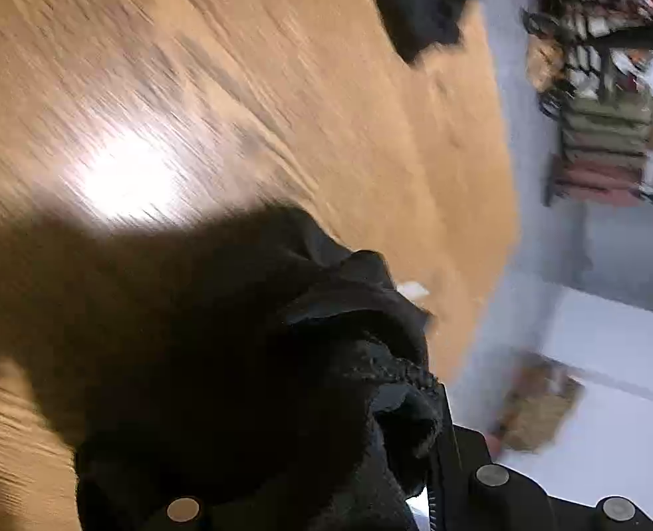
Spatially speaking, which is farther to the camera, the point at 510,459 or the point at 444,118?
the point at 510,459

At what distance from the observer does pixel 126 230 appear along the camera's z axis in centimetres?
21.0

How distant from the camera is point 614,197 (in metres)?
2.344

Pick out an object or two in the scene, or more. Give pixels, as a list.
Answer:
- black garment (298, 339)

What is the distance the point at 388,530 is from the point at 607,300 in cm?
436.9

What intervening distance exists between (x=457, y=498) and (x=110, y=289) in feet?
0.676

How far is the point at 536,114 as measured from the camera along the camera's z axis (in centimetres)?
197.7

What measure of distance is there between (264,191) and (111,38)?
148mm

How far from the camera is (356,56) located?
0.307 metres

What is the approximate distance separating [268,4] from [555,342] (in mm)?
4025

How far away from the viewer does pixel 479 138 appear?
0.518 metres

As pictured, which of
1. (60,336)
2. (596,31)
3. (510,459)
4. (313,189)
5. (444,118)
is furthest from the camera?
(510,459)

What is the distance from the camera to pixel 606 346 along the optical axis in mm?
3194

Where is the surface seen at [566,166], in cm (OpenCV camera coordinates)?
(171.0, -75.2, 254.7)

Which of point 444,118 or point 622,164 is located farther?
point 622,164

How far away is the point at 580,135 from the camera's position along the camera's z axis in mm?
2291

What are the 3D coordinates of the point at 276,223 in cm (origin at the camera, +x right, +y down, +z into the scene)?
(-3.6, -2.9, 28.6)

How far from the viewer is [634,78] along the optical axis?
178.0cm
